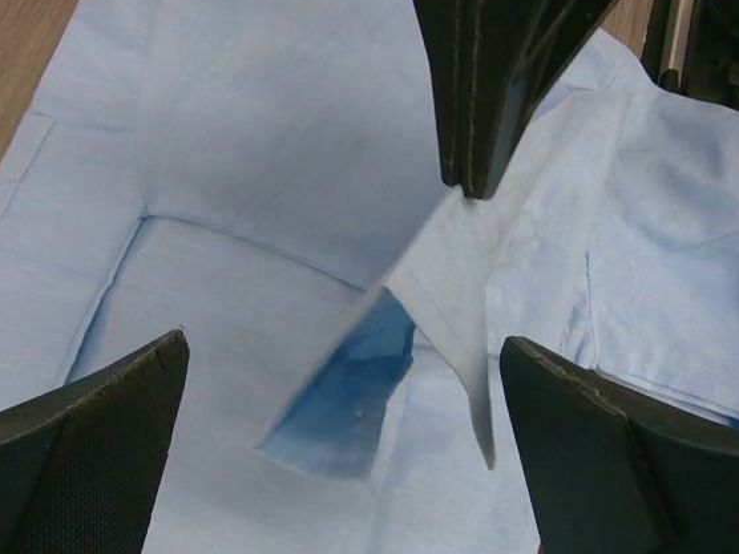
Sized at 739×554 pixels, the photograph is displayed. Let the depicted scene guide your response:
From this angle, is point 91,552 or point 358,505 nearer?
point 91,552

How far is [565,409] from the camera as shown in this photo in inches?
4.27

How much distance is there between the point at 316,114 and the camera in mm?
326

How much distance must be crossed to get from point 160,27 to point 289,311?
202mm

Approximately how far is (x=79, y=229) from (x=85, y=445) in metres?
0.237

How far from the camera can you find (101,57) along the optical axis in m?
0.320

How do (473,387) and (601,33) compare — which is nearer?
(473,387)

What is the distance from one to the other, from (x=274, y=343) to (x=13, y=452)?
22.0cm

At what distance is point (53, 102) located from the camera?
308mm

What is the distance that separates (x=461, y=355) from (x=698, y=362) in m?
0.242

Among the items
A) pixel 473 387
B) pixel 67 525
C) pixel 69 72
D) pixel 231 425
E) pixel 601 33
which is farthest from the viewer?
pixel 601 33

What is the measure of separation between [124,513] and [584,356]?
0.880ft

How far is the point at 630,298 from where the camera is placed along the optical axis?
1.020 ft

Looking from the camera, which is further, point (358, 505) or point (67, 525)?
point (358, 505)

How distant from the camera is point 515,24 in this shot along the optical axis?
0.357 feet

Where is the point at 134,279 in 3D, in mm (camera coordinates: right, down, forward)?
(-132, 2, 291)

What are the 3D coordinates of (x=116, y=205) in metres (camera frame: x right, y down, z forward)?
(-0.146, -0.041, 0.298)

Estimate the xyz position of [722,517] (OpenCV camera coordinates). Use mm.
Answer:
(44, 30, 64)

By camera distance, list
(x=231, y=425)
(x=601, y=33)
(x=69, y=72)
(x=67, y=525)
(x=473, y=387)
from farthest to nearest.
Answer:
(x=601, y=33) → (x=69, y=72) → (x=231, y=425) → (x=473, y=387) → (x=67, y=525)

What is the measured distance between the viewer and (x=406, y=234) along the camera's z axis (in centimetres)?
31.2

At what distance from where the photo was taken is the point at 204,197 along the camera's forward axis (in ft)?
1.011

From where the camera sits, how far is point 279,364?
28.9 centimetres
